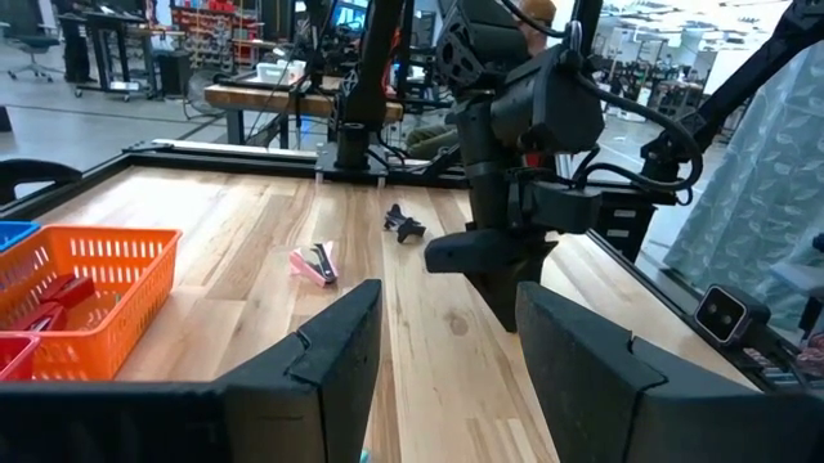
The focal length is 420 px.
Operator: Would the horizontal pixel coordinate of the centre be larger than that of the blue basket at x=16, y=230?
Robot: yes
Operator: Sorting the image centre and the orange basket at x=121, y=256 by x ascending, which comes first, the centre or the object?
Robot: the object
